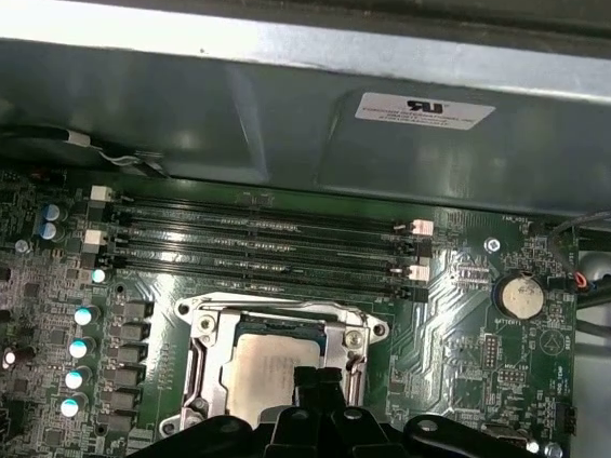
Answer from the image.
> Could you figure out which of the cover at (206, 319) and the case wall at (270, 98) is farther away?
The cover.
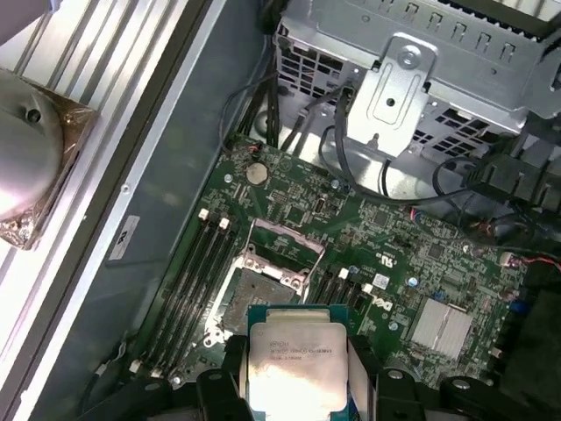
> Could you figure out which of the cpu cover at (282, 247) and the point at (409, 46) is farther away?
The cpu cover at (282, 247).
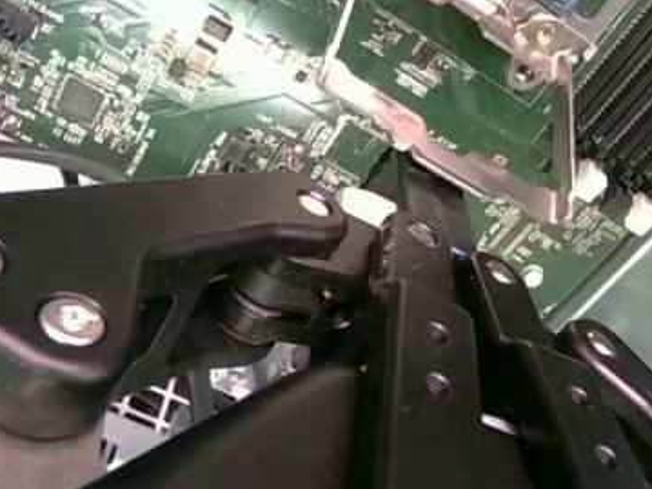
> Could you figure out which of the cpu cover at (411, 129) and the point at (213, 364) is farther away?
The cpu cover at (411, 129).
